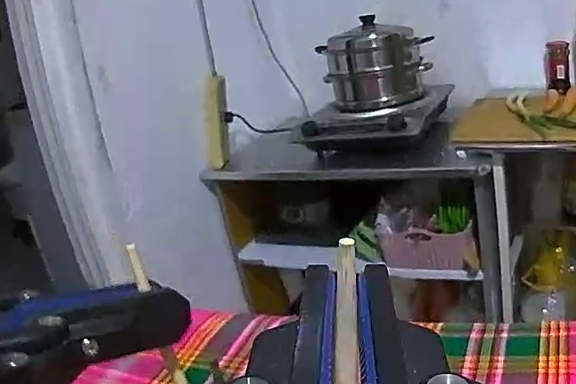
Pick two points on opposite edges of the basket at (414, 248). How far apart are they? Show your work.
Physical size ≈ 21.9 cm
Edge pixels: (383, 253), (475, 246)
Apparent size = sqrt((475 - 383)^2 + (253 - 246)^2) = 92 px
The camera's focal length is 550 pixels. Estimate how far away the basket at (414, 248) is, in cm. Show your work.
Depth = focal length * physical size / apparent size = 550 * 21.9 / 92 = 130.9 cm
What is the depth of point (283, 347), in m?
0.094
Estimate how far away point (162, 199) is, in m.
1.277
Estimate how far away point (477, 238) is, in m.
1.205
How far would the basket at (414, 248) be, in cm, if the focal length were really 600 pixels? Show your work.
Depth = focal length * physical size / apparent size = 600 * 21.9 / 92 = 142.8 cm
